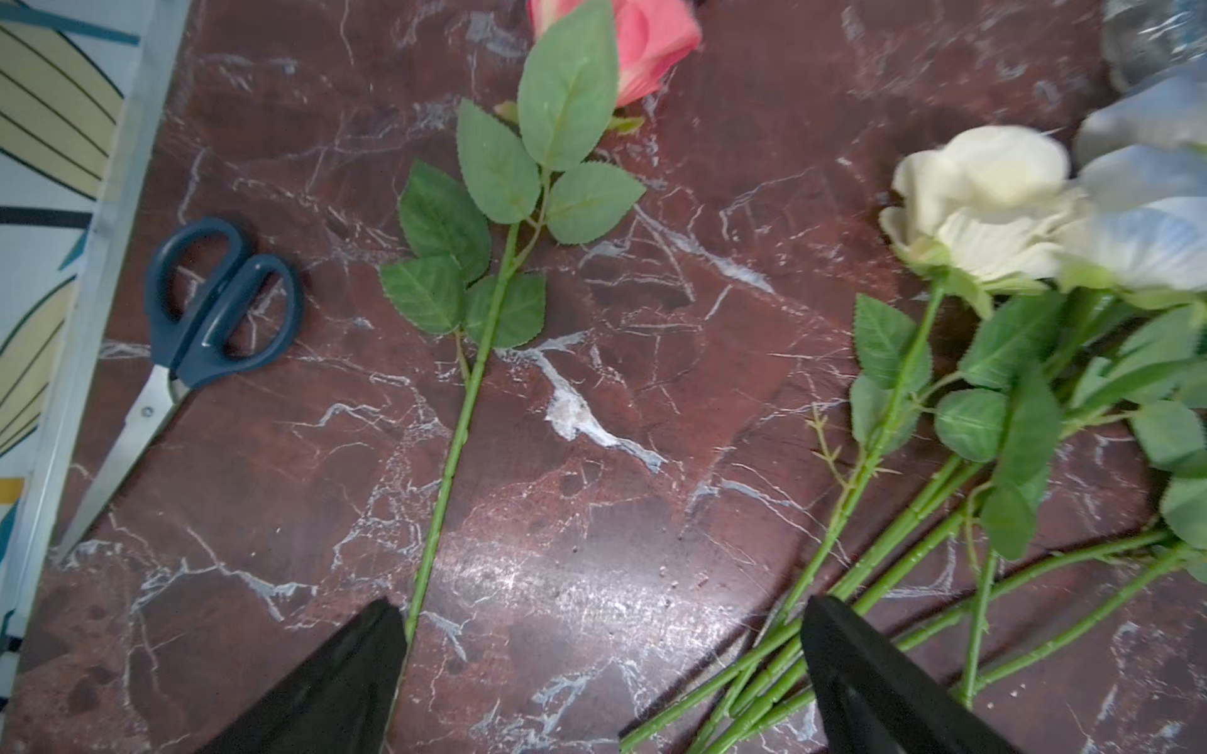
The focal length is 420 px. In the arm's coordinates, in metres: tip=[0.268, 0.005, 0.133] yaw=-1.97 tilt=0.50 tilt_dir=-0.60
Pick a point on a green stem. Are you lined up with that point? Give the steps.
Green stem: pixel (978, 626)
Spot straight below the gripper: (576, 484)
Error right in the image ≈ 0.210 m
Error up in the image ≈ -0.071 m
Image right, in the arm's axes = (cos(yaw), sin(yaw)) = (cos(-1.97), sin(-1.97)) = (-0.389, -0.921)
Image up, in the arm's axes = (-sin(yaw), cos(yaw)) = (0.921, -0.389)
Move = error right × image right + error up × image up = 0.210 × (-0.389, -0.921) + (-0.071) × (0.921, -0.389) = (-0.147, -0.166) m
New position = tip + move = (0.268, 0.005) + (-0.147, -0.166) = (0.121, -0.161) m
Length of the move = √((-0.147)² + (-0.166)²) = 0.222 m
Lined up (within 0.02 m)? 0.222 ≥ 0.02, so no
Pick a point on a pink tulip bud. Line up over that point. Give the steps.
Pink tulip bud: pixel (660, 35)
Spot straight below the gripper: (576, 484)
Error right in the image ≈ 0.032 m
Error up in the image ≈ 0.182 m
Image right, in the arm's axes = (cos(yaw), sin(yaw)) = (cos(-1.97), sin(-1.97)) = (-0.389, -0.921)
Image up, in the arm's axes = (-sin(yaw), cos(yaw)) = (0.921, -0.389)
Move = error right × image right + error up × image up = 0.032 × (-0.389, -0.921) + 0.182 × (0.921, -0.389) = (0.155, -0.100) m
New position = tip + move = (0.268, 0.005) + (0.155, -0.100) = (0.423, -0.095) m
Length of the move = √(0.155² + (-0.100)²) = 0.184 m
Already lined up (within 0.02 m)? 0.184 ≥ 0.02, so no
